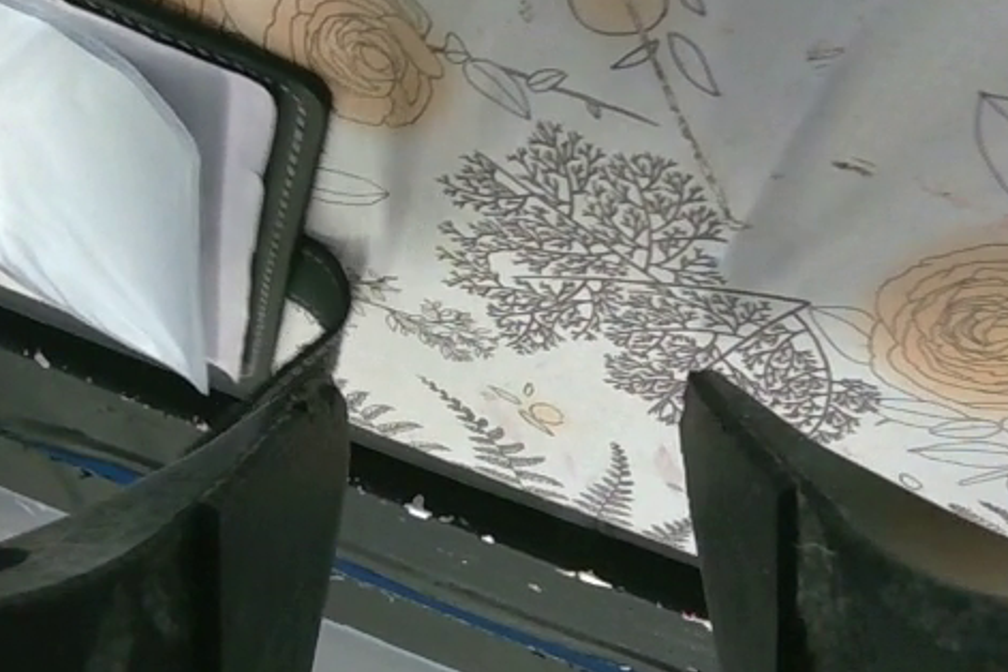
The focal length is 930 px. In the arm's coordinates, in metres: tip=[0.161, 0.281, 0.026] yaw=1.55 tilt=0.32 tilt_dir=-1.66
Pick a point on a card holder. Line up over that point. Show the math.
Card holder: pixel (227, 95)
Where the gripper would land: (554, 288)
Gap right in the picture ≈ -0.056 m
Gap up in the picture ≈ 0.031 m
Picture right, in the arm's axes = (cos(yaw), sin(yaw)) = (cos(1.55), sin(1.55)) = (0.021, 1.000)
Picture up, in the arm's axes = (-sin(yaw), cos(yaw)) = (-1.000, 0.021)
Move = gap right × picture right + gap up × picture up = -0.056 × (0.021, 1.000) + 0.031 × (-1.000, 0.021) = (-0.032, -0.055) m
New position = tip + move = (0.161, 0.281) + (-0.032, -0.055) = (0.129, 0.226) m
Distance to move = √((-0.032)² + (-0.055)²) = 0.064 m
Already lined up (within 0.02 m)? 0.064 ≥ 0.02, so no
